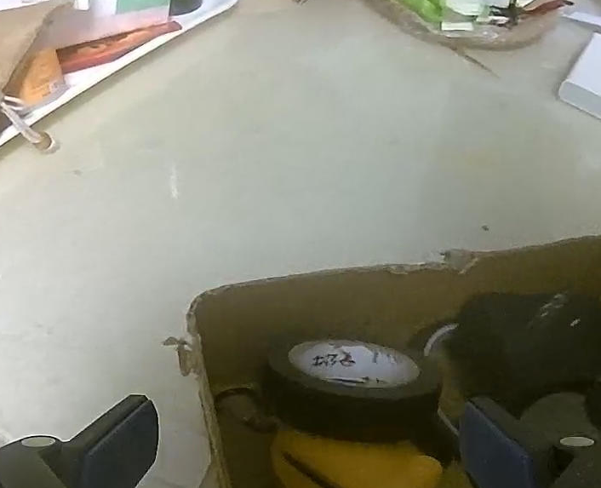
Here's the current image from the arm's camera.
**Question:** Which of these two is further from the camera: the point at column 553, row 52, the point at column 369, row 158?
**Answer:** point at column 553, row 52

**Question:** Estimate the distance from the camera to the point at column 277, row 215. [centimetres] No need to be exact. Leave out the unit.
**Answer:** 40

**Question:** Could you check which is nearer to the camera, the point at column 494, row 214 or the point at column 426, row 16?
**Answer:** point at column 494, row 214

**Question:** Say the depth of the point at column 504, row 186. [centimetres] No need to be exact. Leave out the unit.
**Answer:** 45

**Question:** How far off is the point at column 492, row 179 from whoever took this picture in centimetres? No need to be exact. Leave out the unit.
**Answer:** 45

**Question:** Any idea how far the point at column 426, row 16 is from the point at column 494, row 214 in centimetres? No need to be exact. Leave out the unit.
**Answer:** 26

